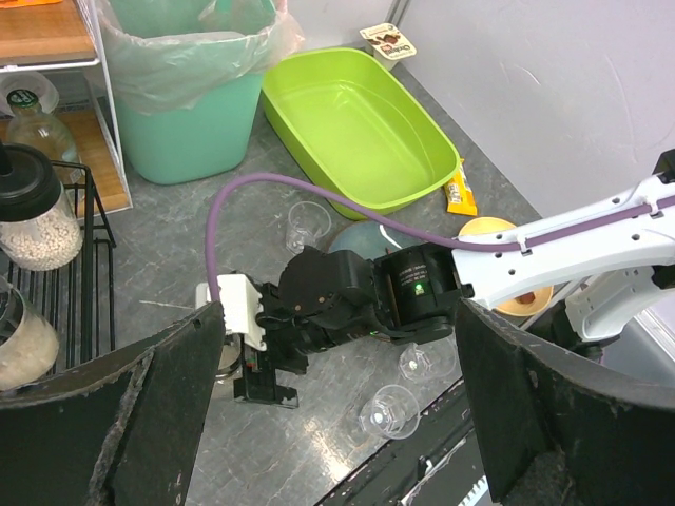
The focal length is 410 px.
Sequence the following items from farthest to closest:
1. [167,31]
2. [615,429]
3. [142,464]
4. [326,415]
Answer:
1. [167,31]
2. [326,415]
3. [142,464]
4. [615,429]

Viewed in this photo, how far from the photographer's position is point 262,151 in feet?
2.397

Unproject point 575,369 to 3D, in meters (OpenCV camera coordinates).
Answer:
(0.047, 0.023, 0.083)

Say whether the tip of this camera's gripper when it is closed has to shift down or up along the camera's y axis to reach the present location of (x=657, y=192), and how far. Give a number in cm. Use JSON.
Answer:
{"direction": "up", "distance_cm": 6.7}

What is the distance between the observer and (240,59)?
1.560 feet

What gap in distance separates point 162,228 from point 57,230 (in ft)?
0.786

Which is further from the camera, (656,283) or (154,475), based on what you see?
(656,283)

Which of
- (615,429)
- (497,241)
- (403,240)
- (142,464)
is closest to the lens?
(615,429)

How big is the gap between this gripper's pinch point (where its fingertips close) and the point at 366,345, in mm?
478

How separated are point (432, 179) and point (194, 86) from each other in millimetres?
475

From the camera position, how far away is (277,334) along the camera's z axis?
40.5 cm

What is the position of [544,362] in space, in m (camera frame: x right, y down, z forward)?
(0.042, 0.023, 0.087)

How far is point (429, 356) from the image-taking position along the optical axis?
635 millimetres

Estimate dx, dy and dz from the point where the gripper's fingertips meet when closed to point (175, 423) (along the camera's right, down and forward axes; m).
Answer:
(-0.041, 0.024, -0.044)

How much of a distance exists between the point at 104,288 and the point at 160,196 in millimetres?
164

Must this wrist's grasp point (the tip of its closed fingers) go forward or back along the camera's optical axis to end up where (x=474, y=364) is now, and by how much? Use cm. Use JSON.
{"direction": "back", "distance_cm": 2.5}

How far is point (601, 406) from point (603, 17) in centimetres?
85.8

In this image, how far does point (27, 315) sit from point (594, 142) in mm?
893

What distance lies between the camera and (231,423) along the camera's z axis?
50.7cm

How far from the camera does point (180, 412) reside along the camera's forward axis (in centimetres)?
10.8

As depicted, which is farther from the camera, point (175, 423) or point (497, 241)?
point (497, 241)

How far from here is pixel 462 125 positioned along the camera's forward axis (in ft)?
3.224

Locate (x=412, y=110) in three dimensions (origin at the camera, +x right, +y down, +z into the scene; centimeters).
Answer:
(13.5, -28.3, 81.1)

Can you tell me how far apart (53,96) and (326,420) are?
54.3 centimetres

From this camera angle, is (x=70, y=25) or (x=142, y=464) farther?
(x=70, y=25)

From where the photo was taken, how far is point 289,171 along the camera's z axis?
0.728m

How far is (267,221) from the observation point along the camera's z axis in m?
0.664
